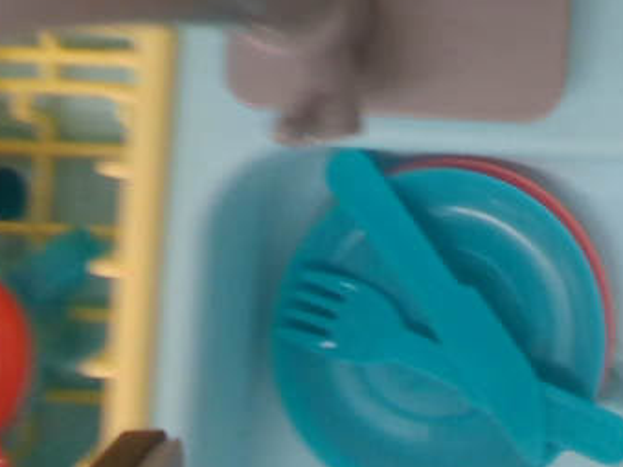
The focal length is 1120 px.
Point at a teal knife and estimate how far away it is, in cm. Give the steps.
Location: (500, 381)
Edges: (336, 153), (545, 443)
Apparent size = √((545 - 336)² + (443 - 153)²) = 357 px
Actual size ≈ 10.2 cm
Depth = focal length × actual size / apparent size = 1120 × 10.2 / 357 = 32.0 cm
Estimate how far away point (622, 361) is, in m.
0.343
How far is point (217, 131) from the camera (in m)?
0.285
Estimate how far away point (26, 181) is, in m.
0.346
